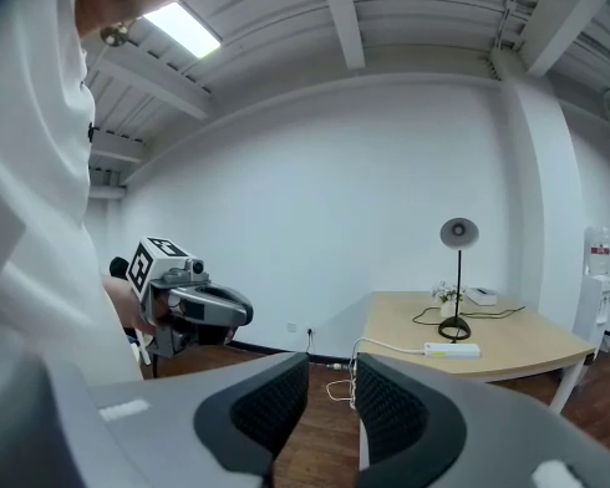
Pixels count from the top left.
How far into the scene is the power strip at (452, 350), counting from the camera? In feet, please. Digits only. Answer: 1.5
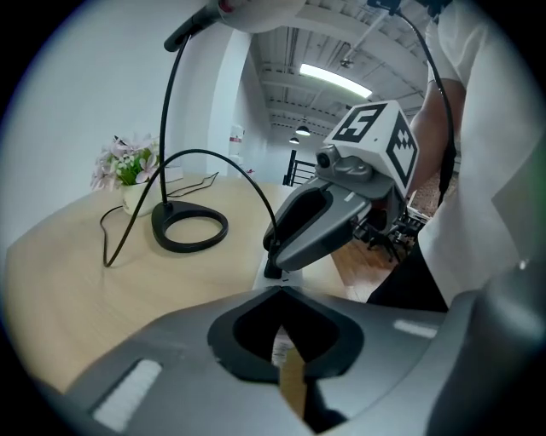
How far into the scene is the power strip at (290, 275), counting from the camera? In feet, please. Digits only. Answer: 0.5
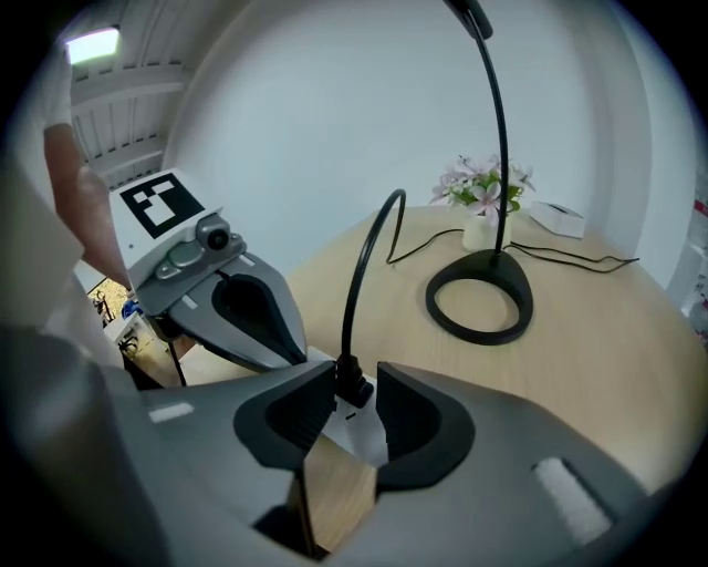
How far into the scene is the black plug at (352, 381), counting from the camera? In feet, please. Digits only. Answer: 0.3
